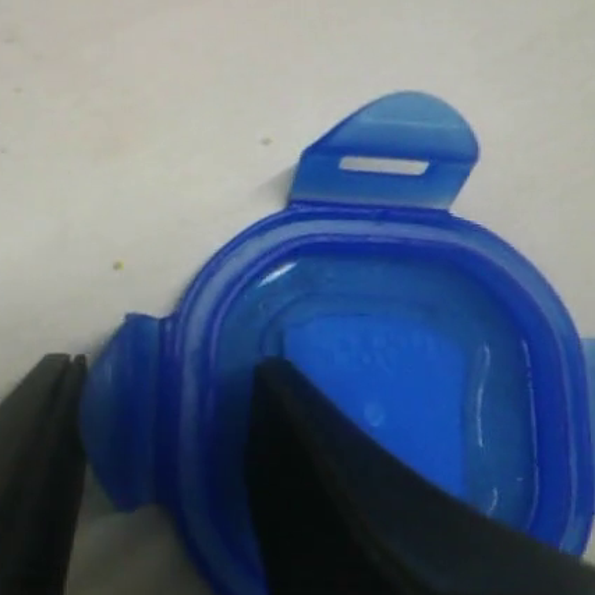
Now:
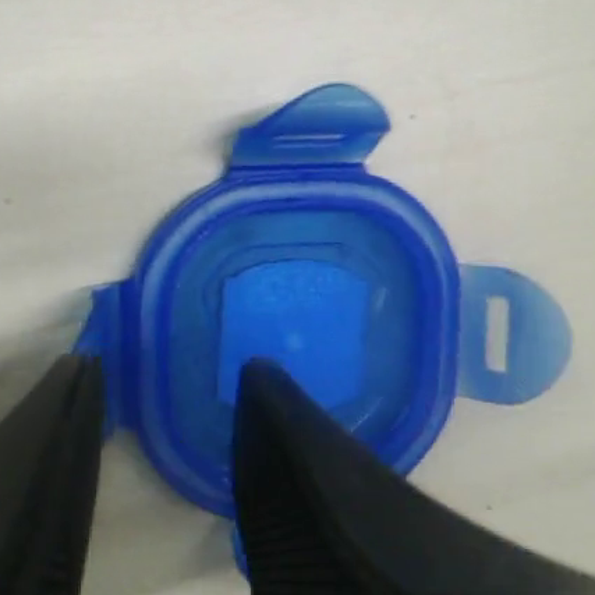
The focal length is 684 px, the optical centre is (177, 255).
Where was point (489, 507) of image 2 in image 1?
out of view
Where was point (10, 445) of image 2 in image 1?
on the gripper
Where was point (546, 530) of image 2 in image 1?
out of view
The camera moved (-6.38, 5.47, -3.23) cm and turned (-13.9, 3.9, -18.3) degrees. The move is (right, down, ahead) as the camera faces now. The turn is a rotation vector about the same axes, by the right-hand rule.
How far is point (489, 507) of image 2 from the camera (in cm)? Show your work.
Same point in image 1: out of view, so can't triangulate
Estimated depth ~ 18.7 cm
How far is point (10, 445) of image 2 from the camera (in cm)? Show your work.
Same point in image 1: it moves with the camera, so can't triangulate
Estimated depth ~ 8.5 cm
